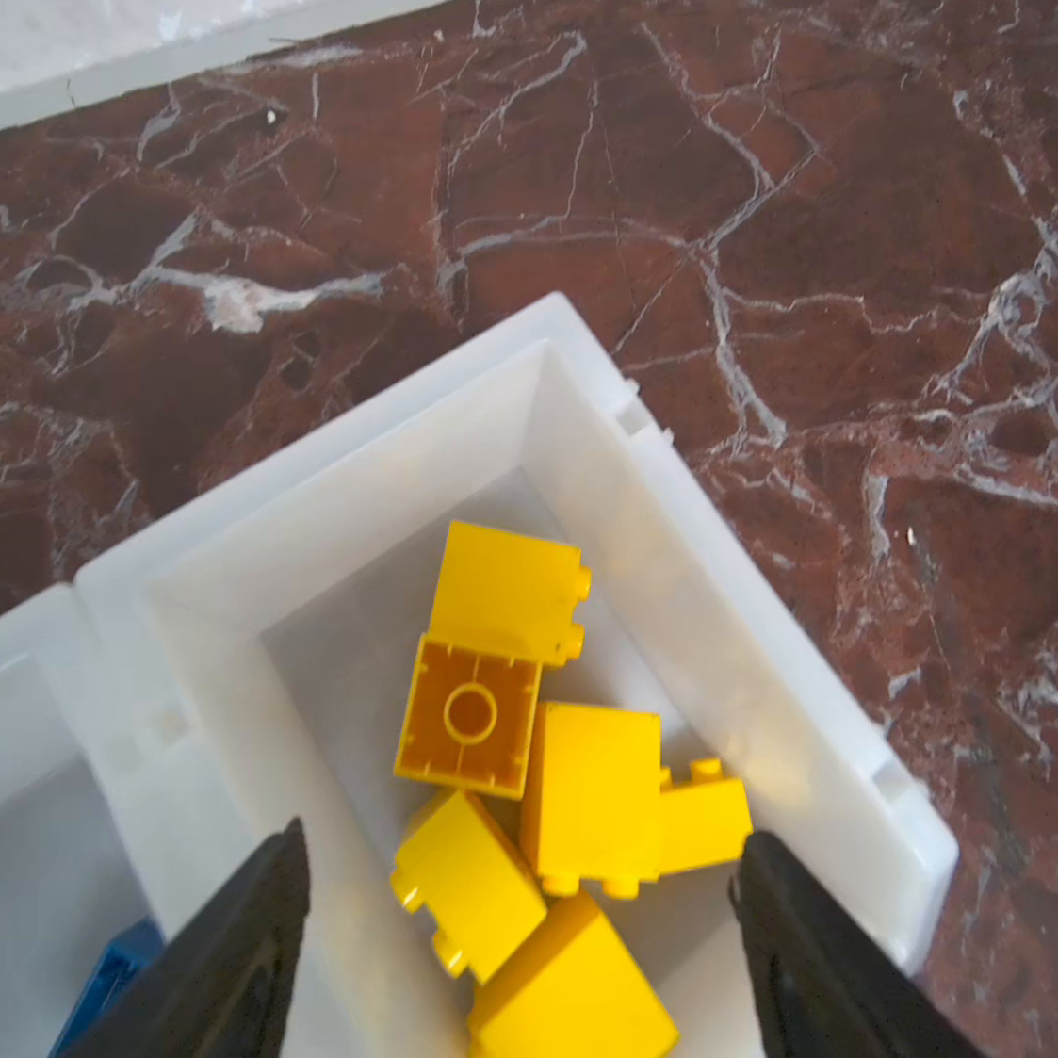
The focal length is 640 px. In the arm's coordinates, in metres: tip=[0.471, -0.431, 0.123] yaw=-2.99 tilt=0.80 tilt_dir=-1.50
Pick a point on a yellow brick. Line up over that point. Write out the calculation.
Yellow brick: at (591, 822)
Spot straight below the gripper: (495, 827)
Error right in the picture: about 0.025 m
Error up in the picture: about -0.001 m
Picture right, in the arm's axes = (cos(yaw), sin(yaw)) = (cos(-2.99), sin(-2.99)) = (-0.989, -0.151)
Picture up, in the arm's axes = (-sin(yaw), cos(yaw)) = (0.151, -0.989)
Move = error right * picture right + error up * picture up = 0.025 * (-0.989, -0.151) + (-0.001) * (0.151, -0.989) = (-0.025, -0.003) m
New position = tip + move = (0.471, -0.431) + (-0.025, -0.003) = (0.446, -0.434) m
Length of the move = sqrt((-0.025)^2 + (-0.003)^2) = 0.025 m
Lined up before moving (within 0.02 m)? 0.025 >= 0.02, so no
